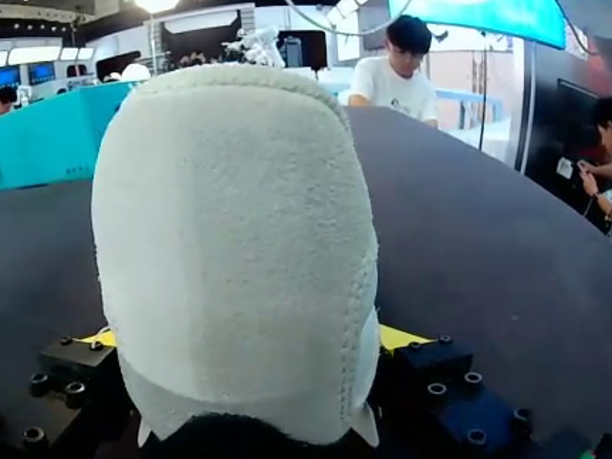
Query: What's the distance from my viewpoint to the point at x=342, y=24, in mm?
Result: The point at x=342, y=24 sits about 5309mm away.
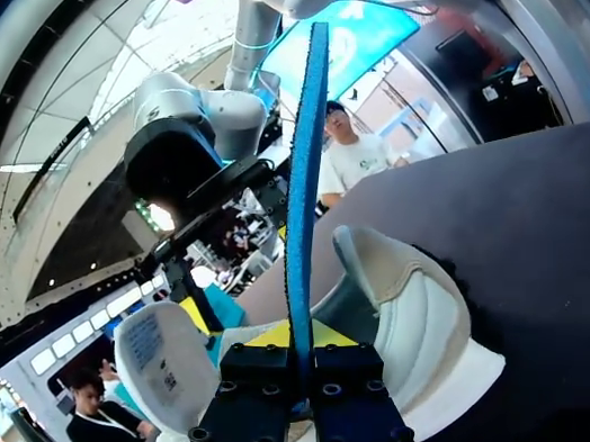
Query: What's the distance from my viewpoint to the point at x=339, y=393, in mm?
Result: The point at x=339, y=393 sits about 61mm away.
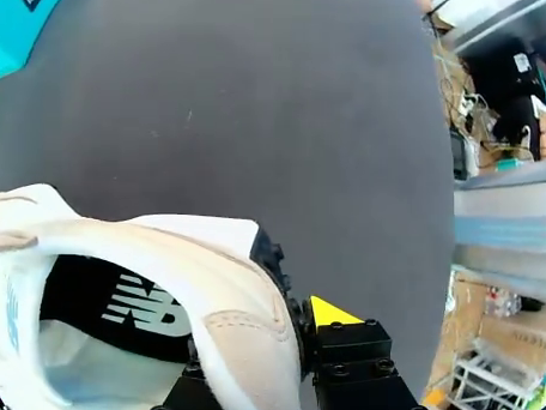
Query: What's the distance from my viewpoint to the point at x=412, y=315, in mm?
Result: The point at x=412, y=315 sits about 281mm away.
